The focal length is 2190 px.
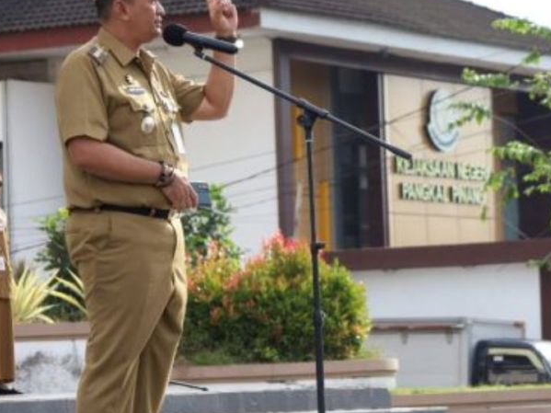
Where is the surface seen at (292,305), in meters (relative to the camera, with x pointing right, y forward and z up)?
(0.16, 21.18, -0.96)

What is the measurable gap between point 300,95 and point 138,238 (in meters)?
26.6

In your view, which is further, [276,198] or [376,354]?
[276,198]

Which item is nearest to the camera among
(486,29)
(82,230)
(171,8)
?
(82,230)

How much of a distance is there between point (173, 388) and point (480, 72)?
20.1 metres

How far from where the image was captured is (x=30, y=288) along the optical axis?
2045 centimetres

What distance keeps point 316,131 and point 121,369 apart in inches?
1086

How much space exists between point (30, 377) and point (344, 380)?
2990 millimetres

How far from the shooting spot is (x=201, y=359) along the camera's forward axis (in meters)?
21.1

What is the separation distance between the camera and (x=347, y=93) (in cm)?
3567

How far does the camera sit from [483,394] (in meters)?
22.5

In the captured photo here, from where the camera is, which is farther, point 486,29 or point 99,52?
point 486,29

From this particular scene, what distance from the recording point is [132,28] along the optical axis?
26.1 ft

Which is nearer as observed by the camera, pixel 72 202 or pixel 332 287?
pixel 72 202

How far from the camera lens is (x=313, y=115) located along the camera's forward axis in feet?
26.1

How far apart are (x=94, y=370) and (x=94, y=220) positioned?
1.74 ft

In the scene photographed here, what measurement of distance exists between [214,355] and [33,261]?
16.1ft

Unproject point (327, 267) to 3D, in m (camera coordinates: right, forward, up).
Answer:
(0.53, 22.07, -0.61)

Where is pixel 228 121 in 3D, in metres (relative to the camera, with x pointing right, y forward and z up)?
(-0.69, 32.37, 1.25)

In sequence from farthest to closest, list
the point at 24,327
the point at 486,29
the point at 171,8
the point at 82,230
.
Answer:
the point at 486,29
the point at 171,8
the point at 24,327
the point at 82,230

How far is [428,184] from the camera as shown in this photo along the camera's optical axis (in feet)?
119

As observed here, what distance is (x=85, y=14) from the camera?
3036 centimetres

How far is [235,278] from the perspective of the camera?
21578 mm
